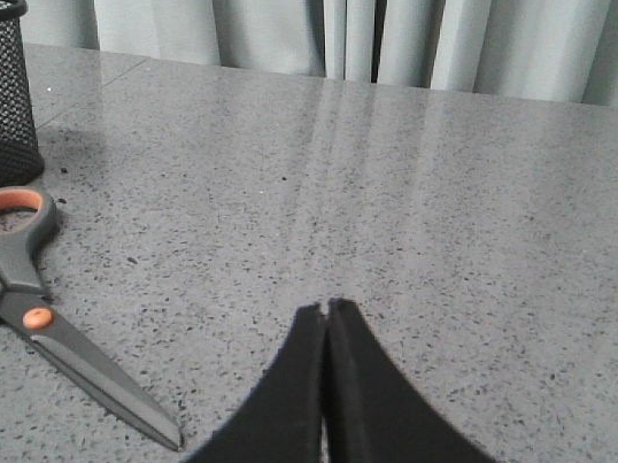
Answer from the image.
From the hand's current position, the scissors handle at 9,251 is to the left.
Ignoring sideways offset, the scissors handle at 9,251 is ahead of the fingertips along the gripper's axis by 12.9cm.
